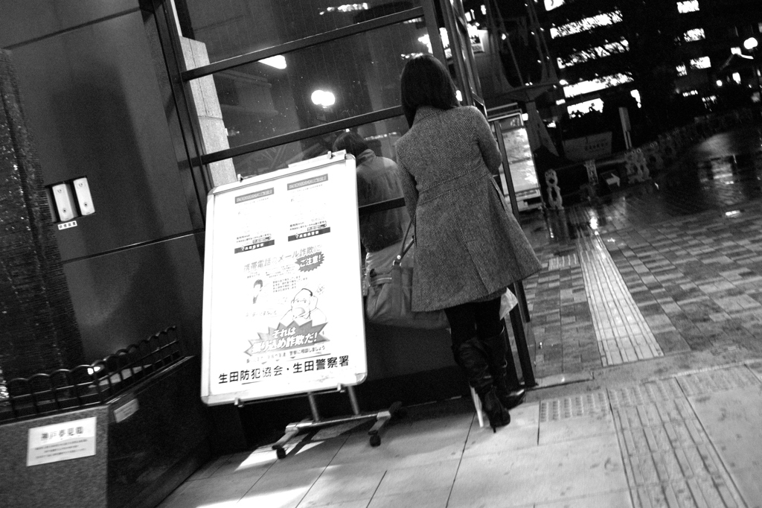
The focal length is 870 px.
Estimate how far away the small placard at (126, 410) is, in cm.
361.4
